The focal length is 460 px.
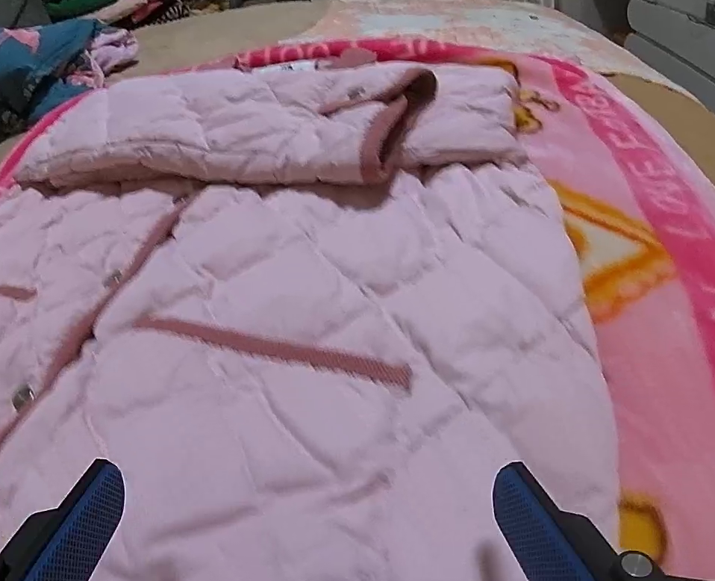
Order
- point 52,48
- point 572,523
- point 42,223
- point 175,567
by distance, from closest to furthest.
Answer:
point 572,523, point 175,567, point 42,223, point 52,48

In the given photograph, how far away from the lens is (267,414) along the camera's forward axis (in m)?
0.17

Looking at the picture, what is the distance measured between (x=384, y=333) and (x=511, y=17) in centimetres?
118.8

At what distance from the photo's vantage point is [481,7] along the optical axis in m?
1.17

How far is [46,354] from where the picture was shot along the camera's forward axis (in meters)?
0.20

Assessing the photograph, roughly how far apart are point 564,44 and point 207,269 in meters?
0.91

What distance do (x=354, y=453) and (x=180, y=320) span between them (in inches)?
4.45

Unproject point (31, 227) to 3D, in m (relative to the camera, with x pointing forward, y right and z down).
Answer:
(0.321, -0.277, -0.063)

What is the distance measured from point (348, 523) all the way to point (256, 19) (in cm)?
143.6

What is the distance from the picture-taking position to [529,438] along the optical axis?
6.26 inches

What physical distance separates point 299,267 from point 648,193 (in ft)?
1.02

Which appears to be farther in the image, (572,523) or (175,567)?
(175,567)

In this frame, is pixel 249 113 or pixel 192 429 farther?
pixel 249 113

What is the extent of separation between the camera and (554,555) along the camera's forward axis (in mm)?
72

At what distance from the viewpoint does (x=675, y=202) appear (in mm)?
324

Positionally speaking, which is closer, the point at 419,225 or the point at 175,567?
the point at 175,567

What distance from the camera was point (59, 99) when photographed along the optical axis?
2.354 feet

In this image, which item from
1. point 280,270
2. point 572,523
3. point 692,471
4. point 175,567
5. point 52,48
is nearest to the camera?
point 572,523

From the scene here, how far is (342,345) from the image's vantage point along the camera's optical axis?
0.654 ft

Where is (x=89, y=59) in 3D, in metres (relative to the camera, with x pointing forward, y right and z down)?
(0.823, -0.588, -0.553)

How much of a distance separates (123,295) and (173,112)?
0.20 metres

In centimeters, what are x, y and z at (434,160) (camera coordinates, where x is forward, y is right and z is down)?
(31.4, 5.6, -9.2)

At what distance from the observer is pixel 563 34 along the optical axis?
87.5 centimetres
